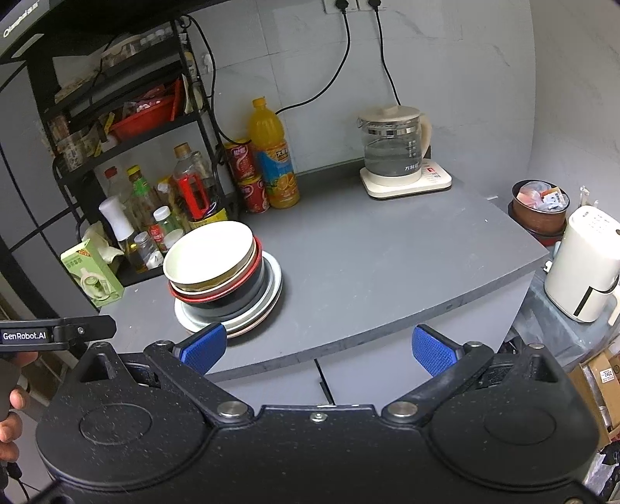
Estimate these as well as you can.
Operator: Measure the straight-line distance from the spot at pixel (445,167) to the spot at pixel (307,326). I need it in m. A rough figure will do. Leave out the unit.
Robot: 0.68
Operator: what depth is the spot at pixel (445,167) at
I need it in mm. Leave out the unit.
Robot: 813
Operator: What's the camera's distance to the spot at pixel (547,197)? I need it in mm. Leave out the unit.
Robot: 713
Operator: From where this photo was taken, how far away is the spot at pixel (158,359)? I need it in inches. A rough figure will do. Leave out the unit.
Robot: 3
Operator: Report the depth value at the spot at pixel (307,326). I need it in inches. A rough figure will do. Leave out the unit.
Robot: 17
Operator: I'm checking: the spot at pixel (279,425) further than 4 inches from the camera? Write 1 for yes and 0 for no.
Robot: 0
